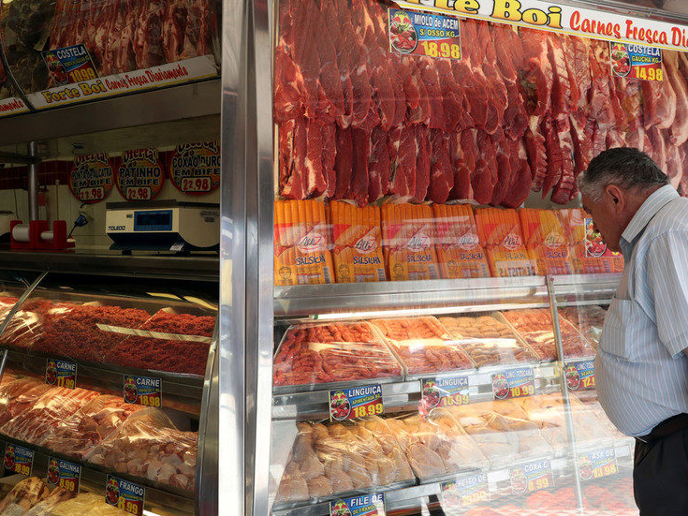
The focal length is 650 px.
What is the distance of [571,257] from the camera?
3207mm

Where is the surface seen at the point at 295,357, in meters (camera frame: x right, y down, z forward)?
(-0.19, 0.38, 2.53)

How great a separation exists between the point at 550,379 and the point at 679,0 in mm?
1980

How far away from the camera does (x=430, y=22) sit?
269 centimetres

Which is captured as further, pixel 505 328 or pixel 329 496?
pixel 505 328

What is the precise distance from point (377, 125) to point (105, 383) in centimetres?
156

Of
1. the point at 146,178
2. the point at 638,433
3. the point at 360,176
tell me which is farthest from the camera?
the point at 146,178

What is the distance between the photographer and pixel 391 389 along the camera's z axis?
260cm

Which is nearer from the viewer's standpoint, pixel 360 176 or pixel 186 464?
pixel 186 464

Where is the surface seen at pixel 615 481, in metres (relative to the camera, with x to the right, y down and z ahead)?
(1.25, 1.03, 3.02)

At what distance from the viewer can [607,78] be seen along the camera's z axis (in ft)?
11.0

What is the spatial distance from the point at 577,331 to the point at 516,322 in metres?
0.33

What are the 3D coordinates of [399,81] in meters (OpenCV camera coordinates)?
(0.24, -0.75, 2.79)

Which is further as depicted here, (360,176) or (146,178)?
(146,178)

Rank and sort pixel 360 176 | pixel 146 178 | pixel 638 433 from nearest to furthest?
pixel 638 433 → pixel 360 176 → pixel 146 178

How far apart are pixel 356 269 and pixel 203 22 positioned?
3.70 feet

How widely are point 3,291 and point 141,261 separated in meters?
1.19

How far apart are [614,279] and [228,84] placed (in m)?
2.12

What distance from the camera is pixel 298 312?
7.95ft

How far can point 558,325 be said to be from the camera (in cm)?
302

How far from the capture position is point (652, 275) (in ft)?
7.16

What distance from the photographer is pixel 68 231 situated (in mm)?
4543

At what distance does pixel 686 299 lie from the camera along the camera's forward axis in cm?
206
